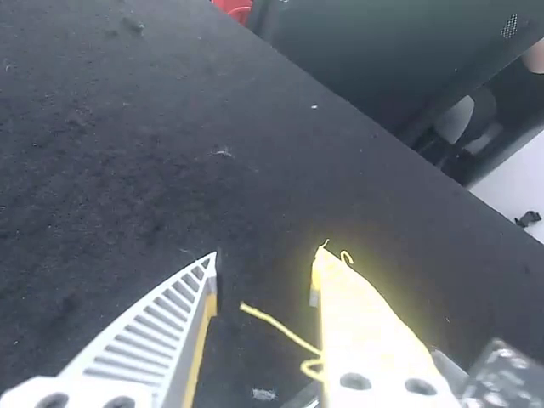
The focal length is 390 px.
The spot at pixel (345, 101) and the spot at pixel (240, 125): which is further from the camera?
the spot at pixel (345, 101)
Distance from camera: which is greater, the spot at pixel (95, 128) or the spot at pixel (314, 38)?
the spot at pixel (314, 38)
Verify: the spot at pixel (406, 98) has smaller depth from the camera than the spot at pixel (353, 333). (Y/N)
N
